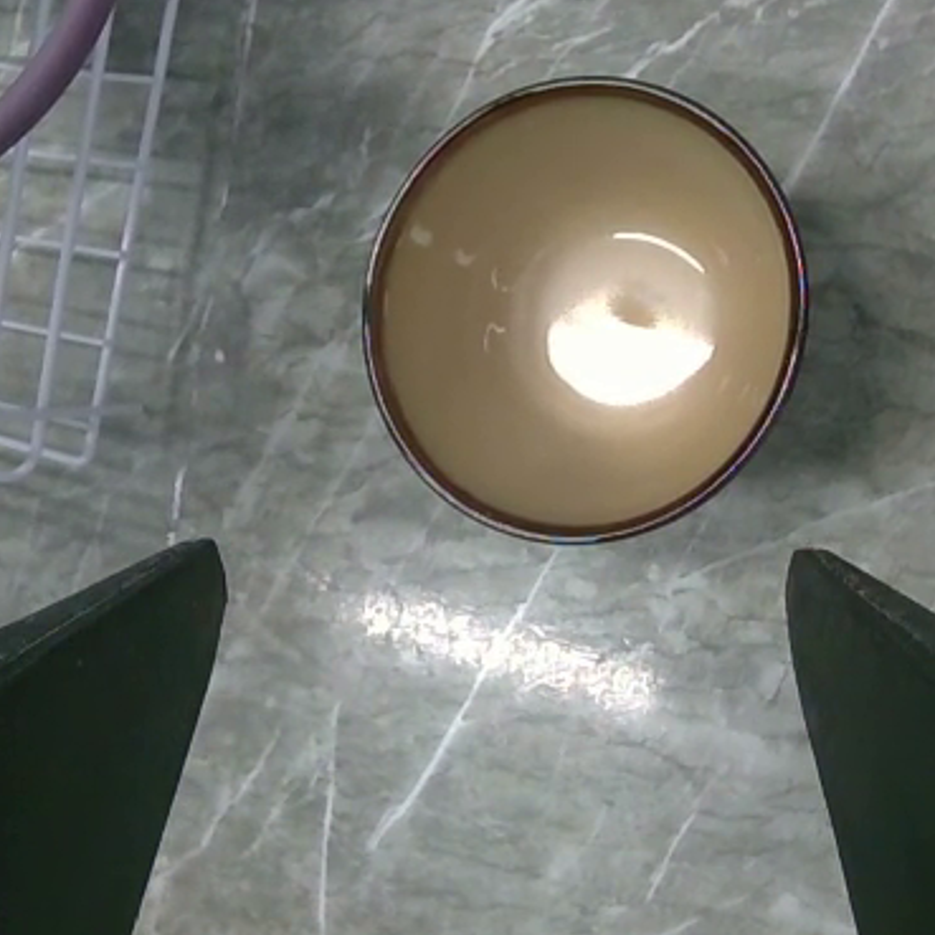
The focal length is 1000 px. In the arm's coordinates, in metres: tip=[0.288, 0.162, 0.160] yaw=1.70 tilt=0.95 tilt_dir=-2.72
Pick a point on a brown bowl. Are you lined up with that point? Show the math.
Brown bowl: pixel (584, 305)
Where the gripper would land if it went straight down: (659, 533)
Gap right in the picture ≈ -0.034 m
Gap up in the picture ≈ 0.062 m
Picture right, in the arm's axes = (cos(yaw), sin(yaw)) = (cos(1.70), sin(1.70)) = (-0.129, 0.992)
Picture up, in the arm's axes = (-sin(yaw), cos(yaw)) = (-0.992, -0.129)
Move = gap right × picture right + gap up × picture up = -0.034 × (-0.129, 0.992) + 0.062 × (-0.992, -0.129) = (-0.057, -0.042) m
Goal = tip + move = (0.288, 0.162) + (-0.057, -0.042) = (0.231, 0.120) m
Distance to move = √((-0.057)² + (-0.042)²) = 0.071 m
Lined up (within 0.02 m)? 0.071 ≥ 0.02, so no
